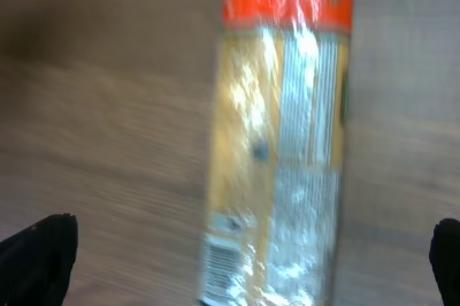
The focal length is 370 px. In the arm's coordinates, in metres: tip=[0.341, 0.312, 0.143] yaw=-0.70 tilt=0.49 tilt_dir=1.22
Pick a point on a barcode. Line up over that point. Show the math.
Barcode: at (221, 252)
Spot straight below the gripper: (295, 166)
Gap right in the picture ≈ -0.045 m
Gap up in the picture ≈ -0.055 m
Picture right, in the arm's axes = (cos(yaw), sin(yaw)) = (cos(-0.70), sin(-0.70)) = (0.765, -0.644)
Picture up, in the arm's axes = (-sin(yaw), cos(yaw)) = (0.644, 0.765)
Move = gap right × picture right + gap up × picture up = -0.045 × (0.765, -0.644) + (-0.055) × (0.644, 0.765) = (-0.070, -0.013) m
Goal = tip + move = (0.341, 0.312) + (-0.070, -0.013) = (0.271, 0.299) m
Length of the move = √((-0.070)² + (-0.013)²) = 0.071 m
Lined up before moving (within 0.02 m)? 0.071 ≥ 0.02, so no
